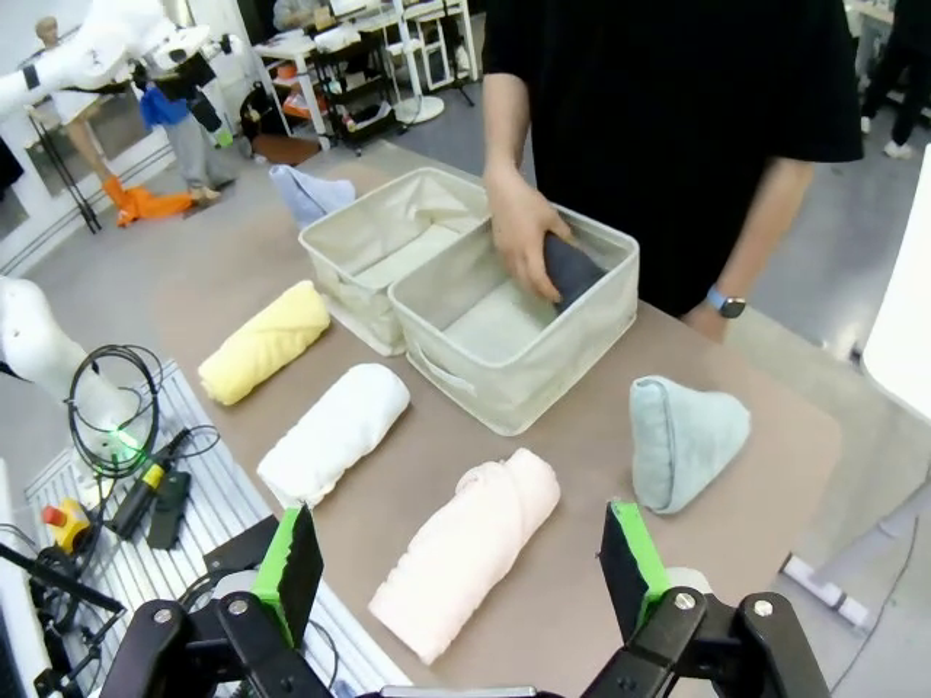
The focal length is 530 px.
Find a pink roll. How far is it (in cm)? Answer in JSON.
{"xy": [466, 559], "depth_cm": 49.5}
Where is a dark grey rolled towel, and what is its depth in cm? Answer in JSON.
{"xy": [570, 268], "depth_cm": 68.6}
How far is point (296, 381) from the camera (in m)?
0.776
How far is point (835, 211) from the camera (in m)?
2.222
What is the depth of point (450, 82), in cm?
353.0
